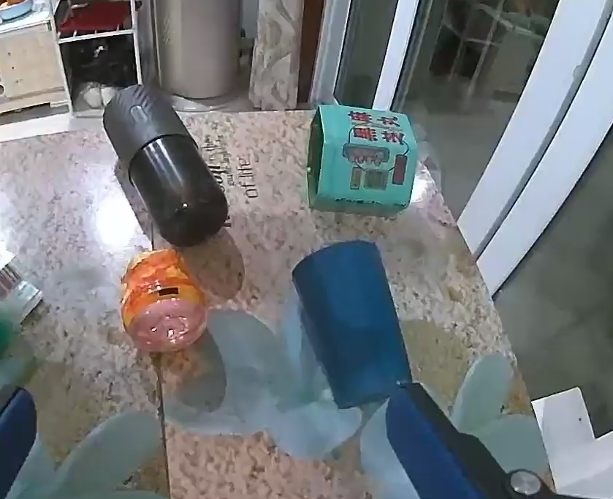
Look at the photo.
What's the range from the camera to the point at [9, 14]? 49.1 inches or so.
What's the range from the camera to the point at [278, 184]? 15.5 inches or so.
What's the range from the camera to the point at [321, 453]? 10.0 inches or so.
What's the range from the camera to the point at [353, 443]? 10.3 inches or so.
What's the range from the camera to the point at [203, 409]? 10.2 inches or so.
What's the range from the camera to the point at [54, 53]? 54.6 inches or so.
